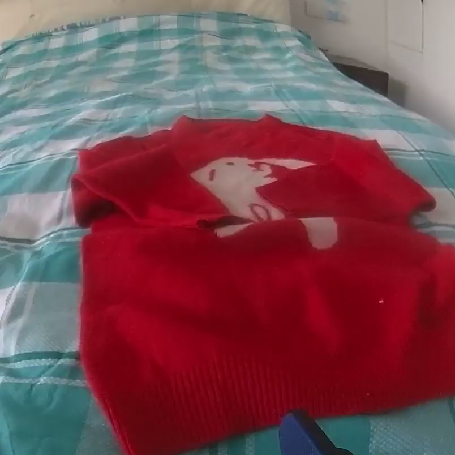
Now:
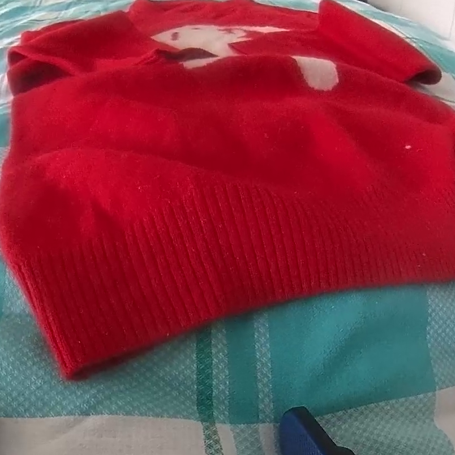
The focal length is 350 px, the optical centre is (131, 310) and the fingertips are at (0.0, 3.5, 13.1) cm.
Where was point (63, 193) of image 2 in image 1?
[129, 347]
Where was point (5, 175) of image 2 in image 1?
[84, 320]
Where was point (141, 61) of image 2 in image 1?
[184, 226]
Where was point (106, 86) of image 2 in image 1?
[158, 248]
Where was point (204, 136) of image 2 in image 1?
[227, 305]
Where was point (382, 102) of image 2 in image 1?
[370, 254]
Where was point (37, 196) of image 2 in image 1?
[111, 345]
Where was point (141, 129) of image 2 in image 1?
[183, 295]
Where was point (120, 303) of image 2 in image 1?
[167, 426]
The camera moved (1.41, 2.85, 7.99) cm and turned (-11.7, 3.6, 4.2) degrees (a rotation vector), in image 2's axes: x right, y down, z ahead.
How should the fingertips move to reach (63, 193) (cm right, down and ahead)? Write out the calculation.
Match in image 1: (129, 347)
Lens distortion: small
Without the rotation = (129, 347) rotated by (11.7, -3.6, -4.2) degrees = (107, 276)
Parallax in y = 276 - 193 = 83 px
Pixels from centre = 276 - 310 = -34 px
Depth = (focal length · move down - pixels from centre · move ahead) / parallax = (350 · 2.85 - (-34) · 7.99) / 83 = (997.5 - (-271.66)) / 83 = 1269.16 / 83 = 15.3 cm
Right of the camera ≈ -3.1 cm
Down from the camera ≈ -5.4 cm
From the fingertips = (right, down, depth) - fingertips = (-3.1, -5.4, 15.3) - (0.0, 3.5, 13.1) = (-3.1, -8.9, 2.2) cm
Between the fingers? no
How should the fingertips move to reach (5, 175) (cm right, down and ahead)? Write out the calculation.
Match in image 1: (84, 320)
Lens distortion: too large to triangulate
Estimated depth ≈ 16.8 cm
Right of the camera ≈ -6.7 cm
Down from the camera ≈ -7.2 cm
From the fingertips = (right, down, depth) - fingertips = (-6.7, -7.2, 16.8) - (0.0, 3.5, 13.1) = (-6.7, -10.7, 3.7) cm
Between the fingers? no
